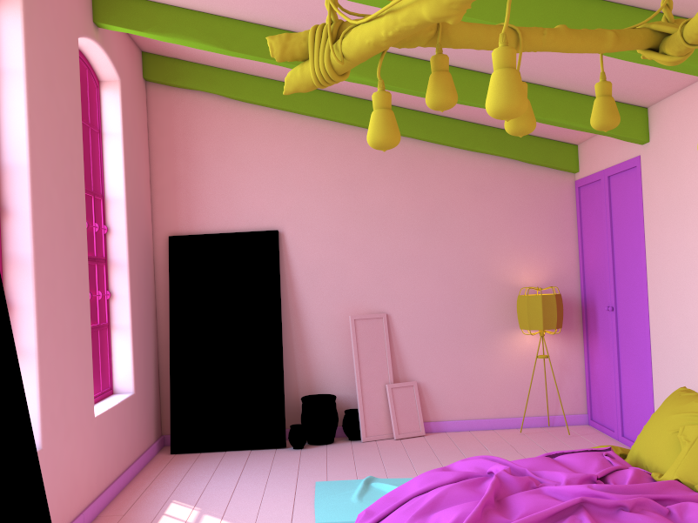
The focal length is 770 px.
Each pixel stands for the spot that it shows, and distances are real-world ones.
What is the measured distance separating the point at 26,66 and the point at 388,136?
11.0 feet

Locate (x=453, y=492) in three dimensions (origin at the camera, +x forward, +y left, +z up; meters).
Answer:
(4.47, -0.61, -1.33)

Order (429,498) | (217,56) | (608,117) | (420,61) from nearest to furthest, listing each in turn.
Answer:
(608,117) < (429,498) < (420,61) < (217,56)

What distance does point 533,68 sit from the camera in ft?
19.6

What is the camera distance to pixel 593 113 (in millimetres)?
2769

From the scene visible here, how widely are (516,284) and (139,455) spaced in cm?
417

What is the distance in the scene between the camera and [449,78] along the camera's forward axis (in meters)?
2.41

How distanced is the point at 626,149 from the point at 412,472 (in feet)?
11.1

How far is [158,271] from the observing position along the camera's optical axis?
26.5 ft

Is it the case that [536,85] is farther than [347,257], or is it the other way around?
[347,257]

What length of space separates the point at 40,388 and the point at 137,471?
7.94 ft

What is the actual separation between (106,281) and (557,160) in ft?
15.4

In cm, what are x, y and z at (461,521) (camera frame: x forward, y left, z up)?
(402, -59, -135)

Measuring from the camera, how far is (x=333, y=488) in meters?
6.09

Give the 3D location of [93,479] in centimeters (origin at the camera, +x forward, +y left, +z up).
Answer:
(566, 189, -161)

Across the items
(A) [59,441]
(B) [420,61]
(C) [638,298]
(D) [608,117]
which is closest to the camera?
(D) [608,117]

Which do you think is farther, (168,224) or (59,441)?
(168,224)

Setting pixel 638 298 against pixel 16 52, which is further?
pixel 638 298

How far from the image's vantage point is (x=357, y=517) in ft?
15.8

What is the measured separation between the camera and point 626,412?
718cm

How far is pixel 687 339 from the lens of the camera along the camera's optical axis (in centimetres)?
588

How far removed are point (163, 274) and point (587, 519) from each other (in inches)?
214

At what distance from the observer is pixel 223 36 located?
20.6 ft
